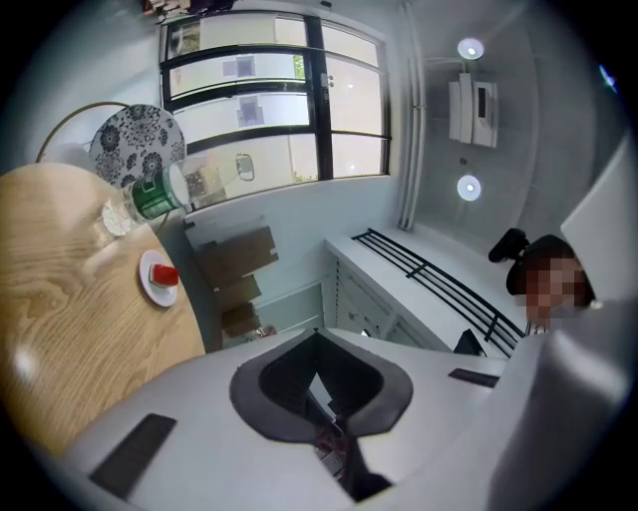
Q: Let me know the depth of pixel (435, 241). [centimetres] Round it. Spell it out.
A: three hundred seven centimetres
Q: Let me know the depth of pixel (292, 319). [centimetres] Round it. Spell it out.
A: three hundred eighty-nine centimetres
Q: Let me know the depth of pixel (235, 322). [centimetres] Round it. Spell it out.
A: two hundred sixty-four centimetres
Q: Let me know the depth of pixel (410, 137). [centimetres] Round it. Spell it out.
A: two hundred fifty-six centimetres
